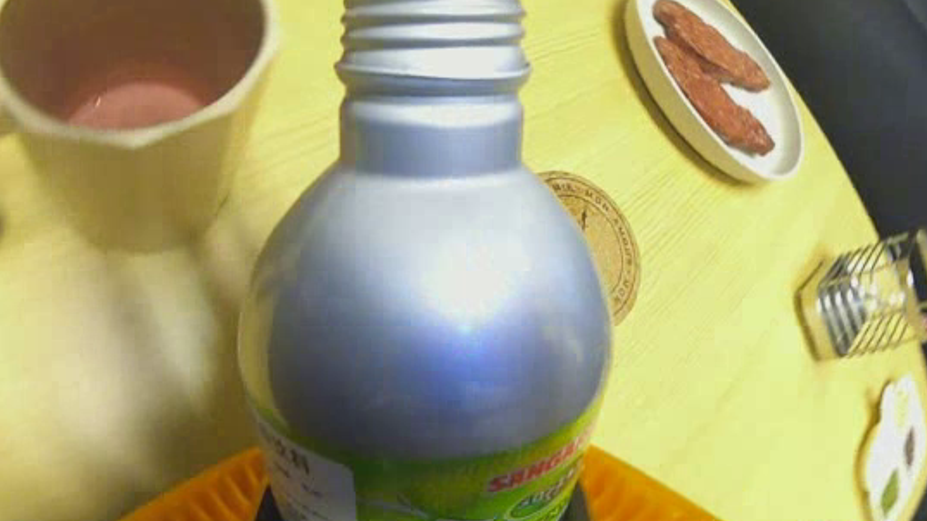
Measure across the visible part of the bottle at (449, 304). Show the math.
Real span ~ 5.9 cm
Edge pixels: (242, 357), (597, 268)
Span in the image = sqrt((597 - 242)**2 + (357 - 268)**2) = 366 px
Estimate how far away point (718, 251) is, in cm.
30.5
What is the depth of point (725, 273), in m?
0.30
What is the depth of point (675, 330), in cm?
27.0
